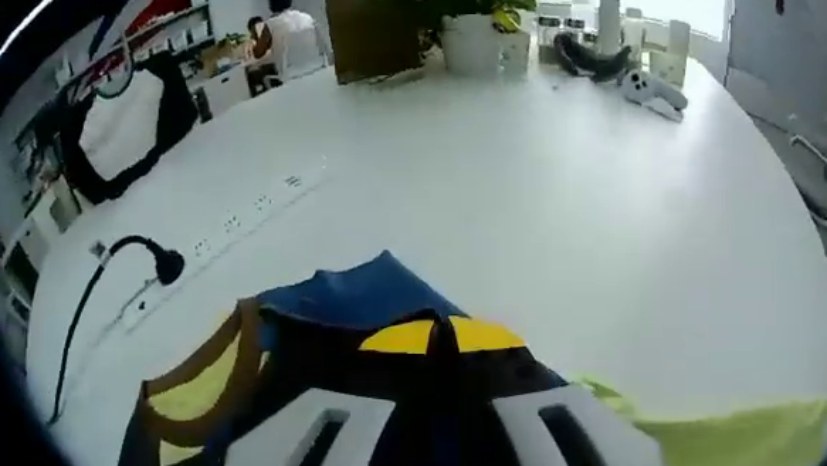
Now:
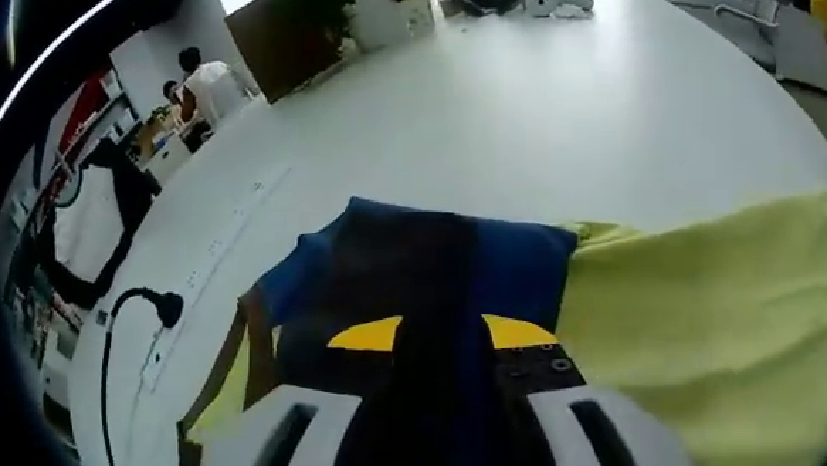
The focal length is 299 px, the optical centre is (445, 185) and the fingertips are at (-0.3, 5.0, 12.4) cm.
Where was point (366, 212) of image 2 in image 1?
[390, 272]
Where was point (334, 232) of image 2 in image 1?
[350, 279]
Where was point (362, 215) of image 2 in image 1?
[385, 273]
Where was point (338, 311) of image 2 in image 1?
[332, 360]
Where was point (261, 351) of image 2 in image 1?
[246, 366]
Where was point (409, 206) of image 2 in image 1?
[432, 282]
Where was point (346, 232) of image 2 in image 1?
[362, 285]
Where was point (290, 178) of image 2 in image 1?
[328, 186]
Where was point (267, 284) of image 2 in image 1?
[269, 302]
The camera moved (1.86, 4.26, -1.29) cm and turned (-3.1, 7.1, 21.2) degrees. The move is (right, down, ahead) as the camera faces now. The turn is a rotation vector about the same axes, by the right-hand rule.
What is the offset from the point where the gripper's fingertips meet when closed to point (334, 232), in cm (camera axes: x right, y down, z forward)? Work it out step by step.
Same point in image 1: (350, 279)
Lens distortion: too large to triangulate
Depth ≈ 18.6 cm
Right of the camera ≈ -7.4 cm
Down from the camera ≈ 3.1 cm
Offset = (right, down, depth) − fingertips = (-7.4, 3.1, 18.6) − (-0.3, 5.0, 12.4) = (-7.1, -1.9, 6.2) cm
Between the fingers? no
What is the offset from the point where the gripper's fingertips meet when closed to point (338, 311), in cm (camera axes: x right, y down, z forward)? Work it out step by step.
Same point in image 1: (332, 360)
Lens distortion: too large to triangulate
Depth ≈ 13.5 cm
Right of the camera ≈ -5.5 cm
Down from the camera ≈ 6.4 cm
Offset = (right, down, depth) − fingertips = (-5.5, 6.4, 13.5) − (-0.3, 5.0, 12.4) = (-5.2, 1.4, 1.1) cm
Between the fingers? no
